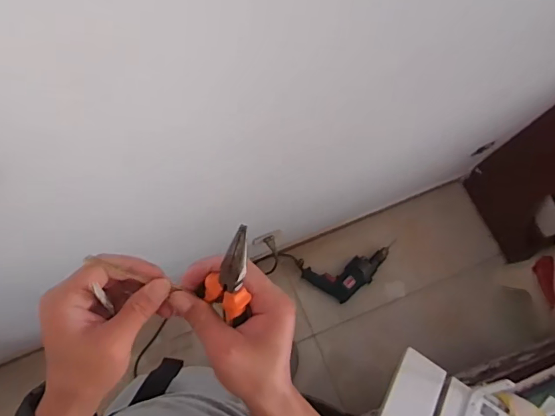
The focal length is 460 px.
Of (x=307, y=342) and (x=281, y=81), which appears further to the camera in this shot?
(x=307, y=342)

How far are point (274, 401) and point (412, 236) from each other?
1880 mm

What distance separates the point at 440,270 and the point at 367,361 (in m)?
0.585

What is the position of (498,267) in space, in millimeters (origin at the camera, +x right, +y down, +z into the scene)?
(806, 218, 1736)

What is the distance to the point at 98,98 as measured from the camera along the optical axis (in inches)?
37.78

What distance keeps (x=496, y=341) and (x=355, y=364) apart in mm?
480

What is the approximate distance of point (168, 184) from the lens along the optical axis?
115.9cm

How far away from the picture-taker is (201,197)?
123.1 cm

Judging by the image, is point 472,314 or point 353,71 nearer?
point 353,71

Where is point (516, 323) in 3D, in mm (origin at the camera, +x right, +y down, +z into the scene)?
(756, 368, 1509)

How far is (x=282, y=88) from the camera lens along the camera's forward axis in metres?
1.229

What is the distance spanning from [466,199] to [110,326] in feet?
5.506

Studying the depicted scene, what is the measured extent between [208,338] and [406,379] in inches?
33.37

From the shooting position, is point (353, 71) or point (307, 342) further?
point (307, 342)

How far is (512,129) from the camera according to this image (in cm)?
143.3

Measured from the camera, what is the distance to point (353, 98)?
1.287m

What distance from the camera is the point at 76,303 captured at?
35.2 cm

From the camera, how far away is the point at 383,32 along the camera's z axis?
1.214m

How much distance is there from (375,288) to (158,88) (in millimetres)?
1013

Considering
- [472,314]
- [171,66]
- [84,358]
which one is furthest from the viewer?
[472,314]

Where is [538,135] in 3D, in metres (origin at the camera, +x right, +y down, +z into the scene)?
(0.766, -0.215, 1.408)

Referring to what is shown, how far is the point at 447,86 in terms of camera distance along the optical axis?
1.293 metres

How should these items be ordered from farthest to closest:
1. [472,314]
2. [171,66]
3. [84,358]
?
[472,314] → [171,66] → [84,358]
